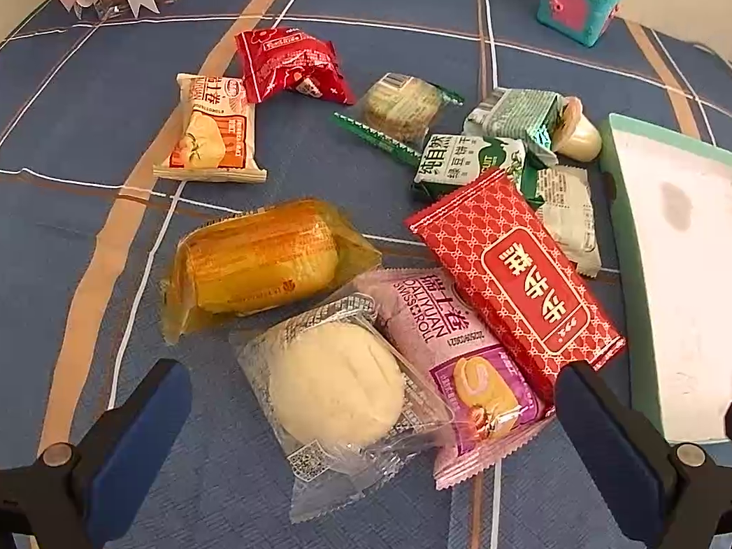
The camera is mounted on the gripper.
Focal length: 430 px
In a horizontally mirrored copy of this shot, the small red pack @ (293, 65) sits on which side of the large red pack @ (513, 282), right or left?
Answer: right
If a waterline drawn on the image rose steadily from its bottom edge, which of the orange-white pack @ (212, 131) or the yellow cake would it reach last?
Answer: the orange-white pack
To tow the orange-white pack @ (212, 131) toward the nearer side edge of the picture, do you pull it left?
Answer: yes
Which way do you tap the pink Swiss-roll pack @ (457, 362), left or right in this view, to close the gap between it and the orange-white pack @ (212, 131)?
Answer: left
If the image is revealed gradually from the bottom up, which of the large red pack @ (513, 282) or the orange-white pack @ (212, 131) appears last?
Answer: the orange-white pack
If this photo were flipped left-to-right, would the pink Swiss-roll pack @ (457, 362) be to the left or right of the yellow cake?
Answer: left
